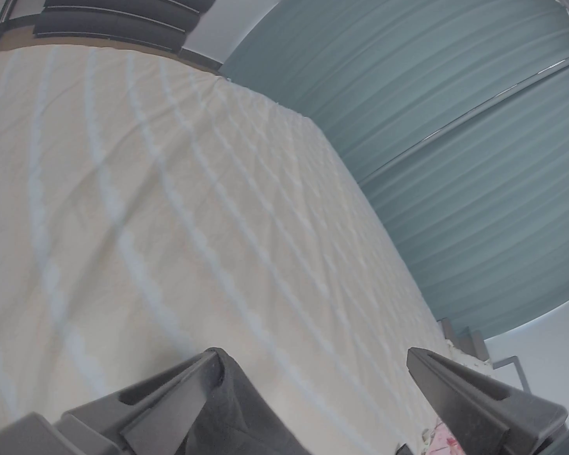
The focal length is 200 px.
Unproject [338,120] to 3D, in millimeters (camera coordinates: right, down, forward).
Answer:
(354, -755, 1311)

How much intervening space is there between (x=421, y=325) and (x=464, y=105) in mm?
1314

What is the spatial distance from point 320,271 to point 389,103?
51.52 inches

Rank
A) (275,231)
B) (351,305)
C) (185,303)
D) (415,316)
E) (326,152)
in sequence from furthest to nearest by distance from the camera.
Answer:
(326,152) > (415,316) > (351,305) > (275,231) > (185,303)

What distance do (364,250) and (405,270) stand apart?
0.506 meters

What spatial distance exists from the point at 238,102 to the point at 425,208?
123.7cm

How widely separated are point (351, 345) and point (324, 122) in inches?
56.78

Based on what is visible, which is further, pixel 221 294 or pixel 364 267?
pixel 364 267

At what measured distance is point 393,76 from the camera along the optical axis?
104.1 centimetres

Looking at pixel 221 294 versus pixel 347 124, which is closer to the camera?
pixel 221 294

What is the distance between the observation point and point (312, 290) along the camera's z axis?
0.317 m

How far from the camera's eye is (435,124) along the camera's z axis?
3.239ft

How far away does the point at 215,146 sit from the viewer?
1.131 ft

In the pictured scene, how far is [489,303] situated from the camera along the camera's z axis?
99.0 centimetres

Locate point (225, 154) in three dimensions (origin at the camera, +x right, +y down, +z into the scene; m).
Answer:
(-0.105, -0.129, 0.352)

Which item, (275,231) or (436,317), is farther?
(436,317)

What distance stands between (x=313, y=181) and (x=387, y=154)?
91.7 centimetres

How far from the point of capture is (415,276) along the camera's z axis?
4.176ft

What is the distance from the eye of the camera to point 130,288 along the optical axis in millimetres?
151

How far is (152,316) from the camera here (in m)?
0.151

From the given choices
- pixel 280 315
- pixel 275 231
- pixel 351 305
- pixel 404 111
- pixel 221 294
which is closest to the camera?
pixel 221 294

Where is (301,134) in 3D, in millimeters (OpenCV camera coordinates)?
(57, -355, 745)

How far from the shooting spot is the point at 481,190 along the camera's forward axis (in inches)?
36.03
